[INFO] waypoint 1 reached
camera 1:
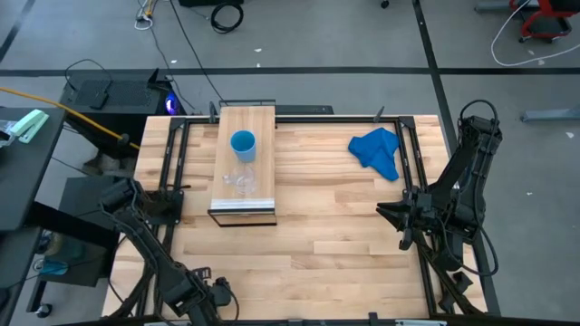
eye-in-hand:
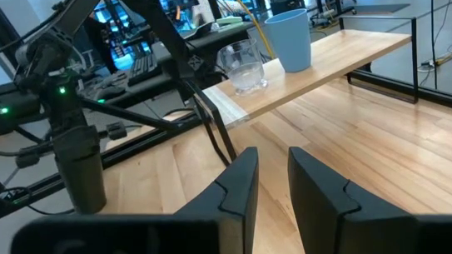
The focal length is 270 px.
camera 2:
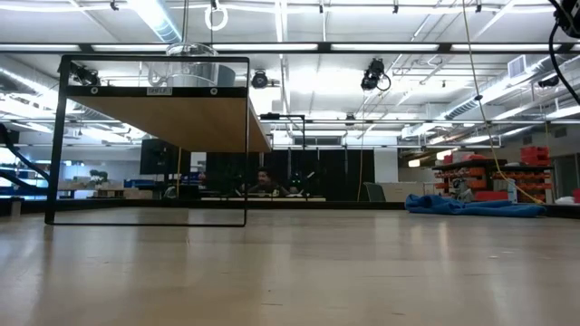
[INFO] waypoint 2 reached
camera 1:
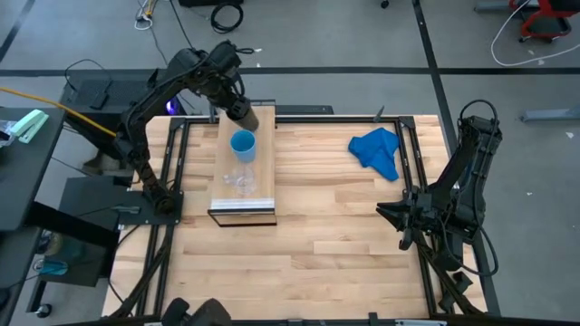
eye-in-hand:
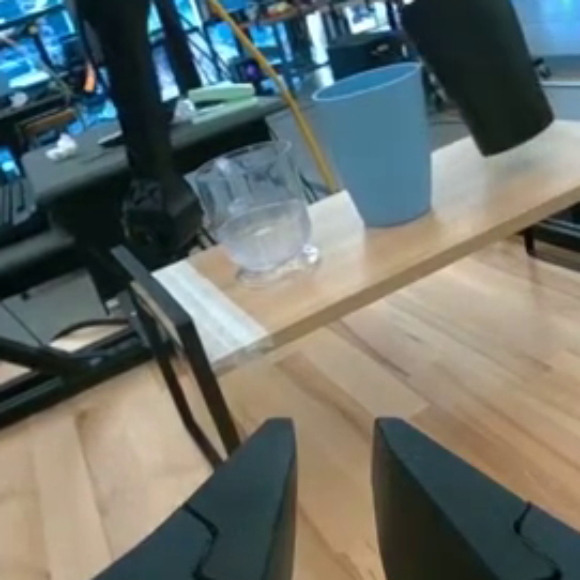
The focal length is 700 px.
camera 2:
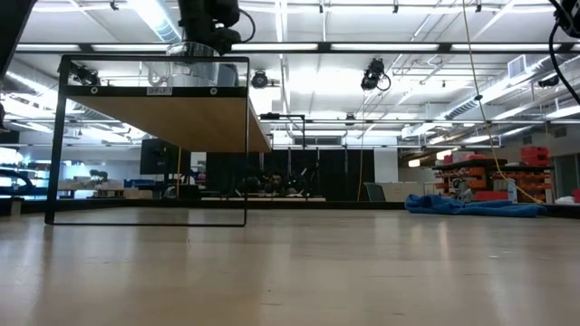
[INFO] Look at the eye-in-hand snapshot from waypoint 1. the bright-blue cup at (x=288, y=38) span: 11.3 cm
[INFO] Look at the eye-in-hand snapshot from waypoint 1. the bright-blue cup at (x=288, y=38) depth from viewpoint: 48.7 cm
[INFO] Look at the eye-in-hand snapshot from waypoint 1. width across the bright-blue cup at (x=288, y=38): 7.2 cm
